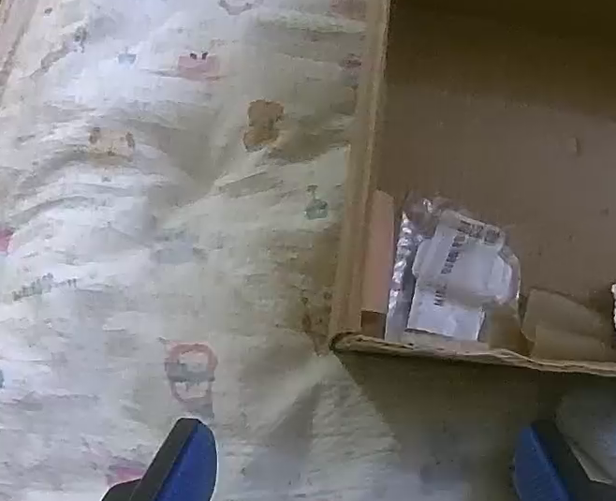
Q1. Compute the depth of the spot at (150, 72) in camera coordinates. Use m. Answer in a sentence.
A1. Along the camera's viewing axis, the spot at (150, 72) is 0.288m out.

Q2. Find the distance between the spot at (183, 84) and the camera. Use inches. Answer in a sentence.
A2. From the viewpoint of this photo, the spot at (183, 84) is 11.4in away.

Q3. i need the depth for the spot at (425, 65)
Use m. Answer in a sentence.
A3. From the viewpoint of this photo, the spot at (425, 65) is 0.266m away.

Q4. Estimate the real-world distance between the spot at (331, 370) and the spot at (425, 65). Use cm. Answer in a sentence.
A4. The distance of the spot at (331, 370) from the spot at (425, 65) is about 15.3cm.

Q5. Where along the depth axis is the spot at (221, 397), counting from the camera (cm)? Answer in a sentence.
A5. Seen from the camera, the spot at (221, 397) lies at a depth of 20.5cm.

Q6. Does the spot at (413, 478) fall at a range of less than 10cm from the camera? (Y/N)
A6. N.

